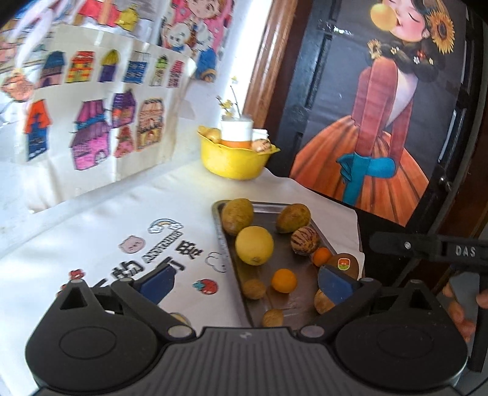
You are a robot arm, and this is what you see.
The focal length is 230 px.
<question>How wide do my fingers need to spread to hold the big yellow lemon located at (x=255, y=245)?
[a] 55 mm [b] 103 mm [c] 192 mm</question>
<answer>a</answer>
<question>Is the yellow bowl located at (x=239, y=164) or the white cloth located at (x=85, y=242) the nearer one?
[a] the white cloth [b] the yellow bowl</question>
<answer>a</answer>
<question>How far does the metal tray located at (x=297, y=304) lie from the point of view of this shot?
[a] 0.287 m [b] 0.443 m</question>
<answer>a</answer>
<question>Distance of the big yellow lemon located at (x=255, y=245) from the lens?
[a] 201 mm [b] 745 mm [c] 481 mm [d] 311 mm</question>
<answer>d</answer>
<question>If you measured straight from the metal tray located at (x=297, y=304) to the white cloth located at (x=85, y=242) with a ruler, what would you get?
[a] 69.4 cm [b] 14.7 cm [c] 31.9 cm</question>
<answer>c</answer>
